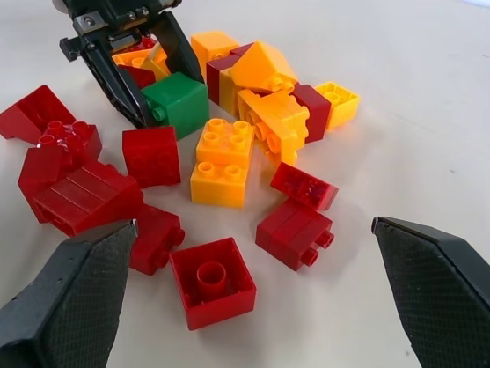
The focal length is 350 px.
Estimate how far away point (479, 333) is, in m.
0.062
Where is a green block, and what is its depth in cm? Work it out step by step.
Position in the image: (178, 99)
Edges: (154, 117), (207, 91)
Apparent size = sqrt((207 - 154)^2 + (117 - 91)^2) = 59 px
True size: about 4.2 cm
Distance from the camera = focal length * true size / apparent size = 350 * 4.2 / 59 = 24.9 cm
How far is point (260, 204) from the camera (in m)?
0.208
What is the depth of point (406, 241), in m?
0.086
